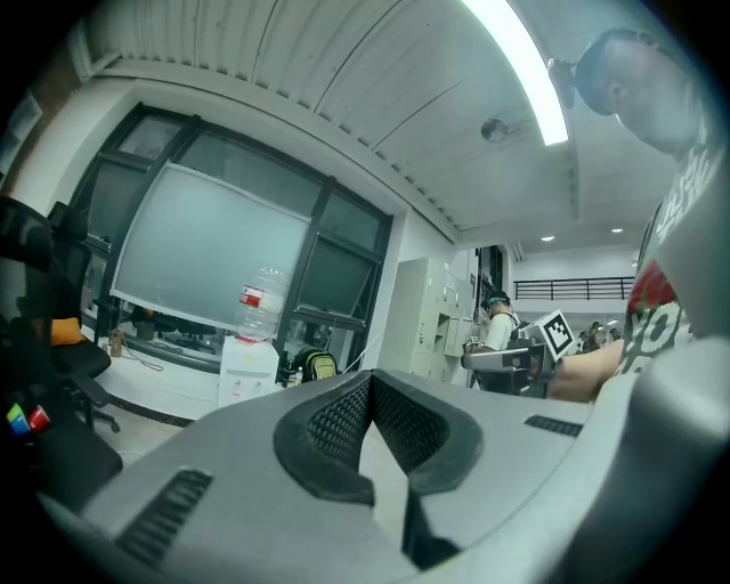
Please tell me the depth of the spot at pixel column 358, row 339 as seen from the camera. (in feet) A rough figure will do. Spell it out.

Seven feet.

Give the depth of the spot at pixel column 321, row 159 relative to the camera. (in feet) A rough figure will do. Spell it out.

Five feet.

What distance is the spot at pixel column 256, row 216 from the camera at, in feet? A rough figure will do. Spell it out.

Four feet.

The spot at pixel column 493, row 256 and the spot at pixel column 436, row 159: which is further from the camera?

The spot at pixel column 493, row 256.

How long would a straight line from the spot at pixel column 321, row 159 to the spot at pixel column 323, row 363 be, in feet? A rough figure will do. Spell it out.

Seven feet.

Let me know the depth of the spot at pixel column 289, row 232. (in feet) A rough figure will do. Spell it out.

Five feet.

